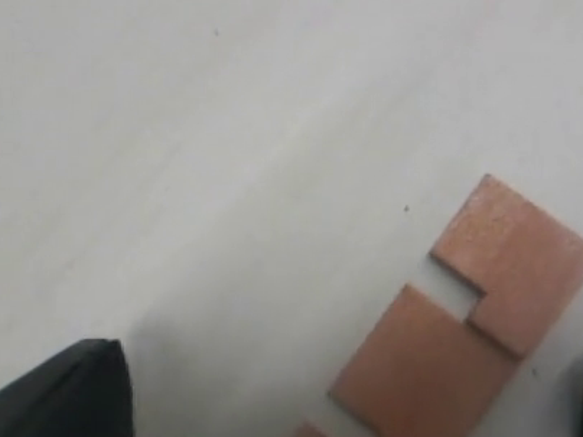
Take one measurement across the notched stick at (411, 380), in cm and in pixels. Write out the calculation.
Actual size ≈ 2.5 cm
Edges: (362, 345), (473, 425)
Size in the image = √((473 - 362)² + (425 - 345)²) = 137 px
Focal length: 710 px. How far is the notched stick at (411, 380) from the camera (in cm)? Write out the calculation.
Distance = focal length · actual size / size in the image = 710 · 2.5 / 137 = 13.0 cm
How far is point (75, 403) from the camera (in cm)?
9.8
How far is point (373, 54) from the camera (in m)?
0.14
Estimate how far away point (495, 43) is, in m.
0.14
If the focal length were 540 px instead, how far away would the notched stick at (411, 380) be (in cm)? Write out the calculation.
Distance = focal length · actual size / size in the image = 540 · 2.5 / 137 = 9.9 cm
